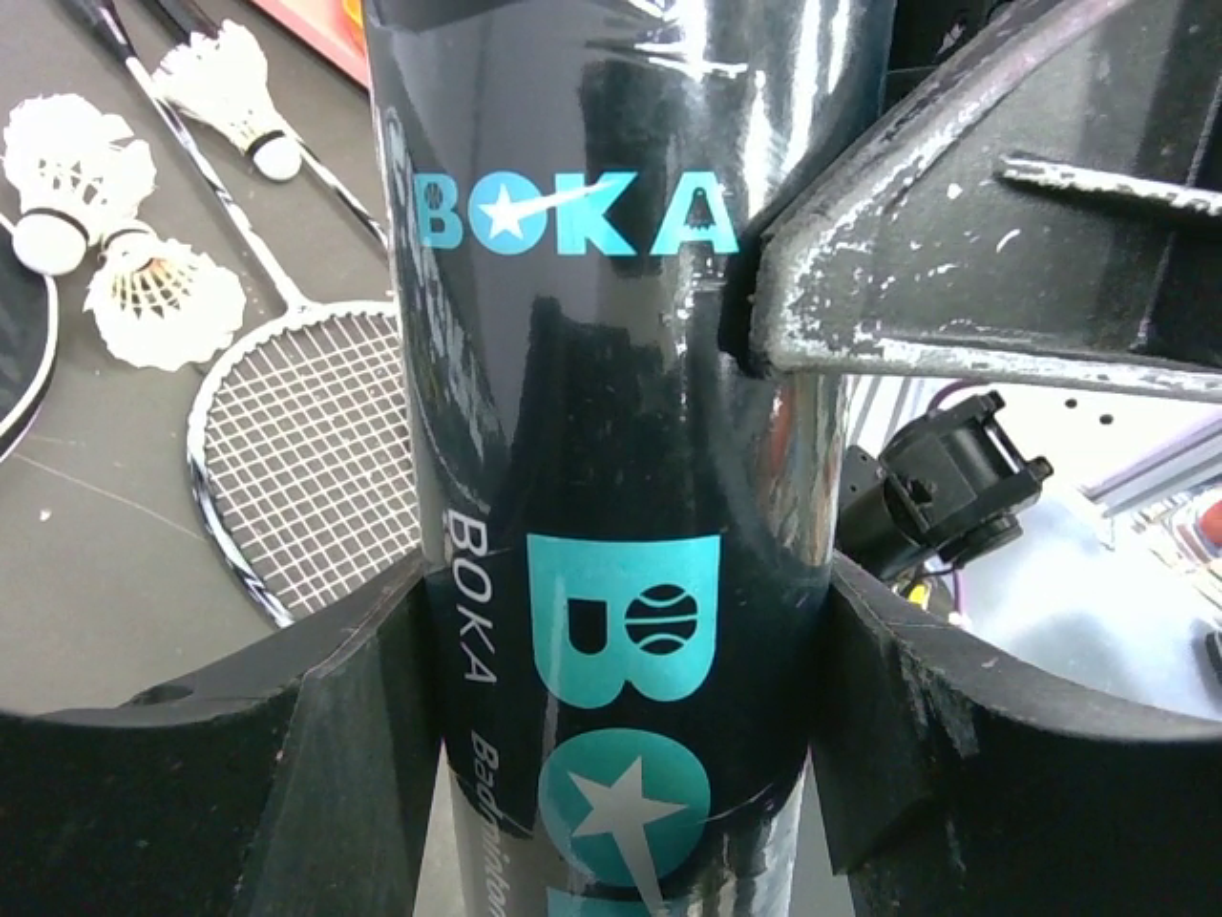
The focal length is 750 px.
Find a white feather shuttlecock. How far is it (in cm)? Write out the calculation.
Pixel: (167, 306)
Edges: (133, 363), (191, 248)
Span in the image = √((191 - 133)² + (363 - 248)²) = 129 px
Real span ≈ 6.4 cm
Depth = focal length × real span / span in the image = 750 × 6.4 / 129 = 37.2 cm
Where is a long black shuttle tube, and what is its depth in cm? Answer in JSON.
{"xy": [592, 157], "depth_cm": 7.6}
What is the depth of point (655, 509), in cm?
8.9
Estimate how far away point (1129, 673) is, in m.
0.633
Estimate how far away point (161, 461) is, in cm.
35.2
